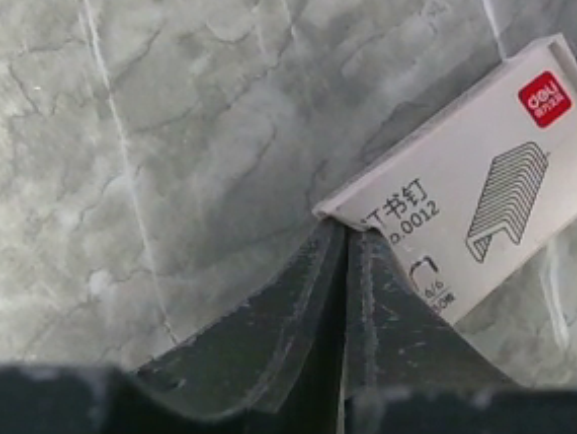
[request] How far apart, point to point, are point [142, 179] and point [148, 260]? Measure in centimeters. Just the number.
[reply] 1.5
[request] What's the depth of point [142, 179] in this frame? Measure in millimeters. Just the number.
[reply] 147
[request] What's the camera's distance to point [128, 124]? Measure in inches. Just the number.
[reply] 5.7
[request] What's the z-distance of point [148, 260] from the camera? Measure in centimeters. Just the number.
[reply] 14.8
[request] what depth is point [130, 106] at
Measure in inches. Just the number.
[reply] 5.7
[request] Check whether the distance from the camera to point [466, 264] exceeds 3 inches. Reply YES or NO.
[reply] YES
